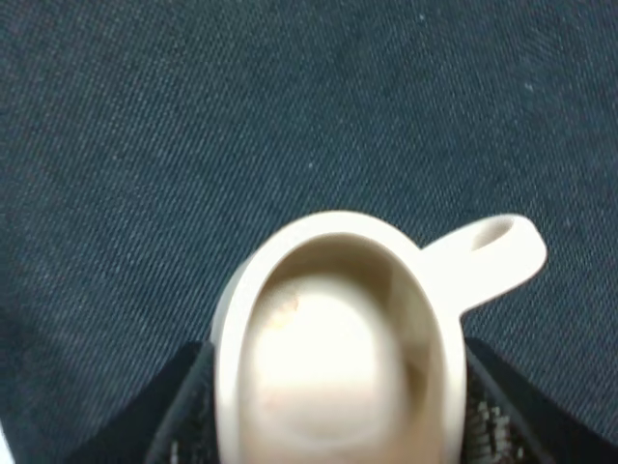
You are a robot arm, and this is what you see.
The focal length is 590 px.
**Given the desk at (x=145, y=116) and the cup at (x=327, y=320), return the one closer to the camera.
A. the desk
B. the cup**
B. the cup

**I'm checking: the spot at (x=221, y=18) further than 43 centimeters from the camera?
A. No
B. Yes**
A. No

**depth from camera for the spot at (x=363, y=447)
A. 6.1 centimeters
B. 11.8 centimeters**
B. 11.8 centimeters

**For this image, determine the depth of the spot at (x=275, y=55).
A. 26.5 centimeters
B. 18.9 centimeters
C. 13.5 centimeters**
B. 18.9 centimeters

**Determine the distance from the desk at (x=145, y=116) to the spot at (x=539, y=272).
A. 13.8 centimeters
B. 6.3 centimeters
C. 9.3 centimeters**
A. 13.8 centimeters

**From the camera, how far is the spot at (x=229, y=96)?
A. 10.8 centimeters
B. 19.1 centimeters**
B. 19.1 centimeters

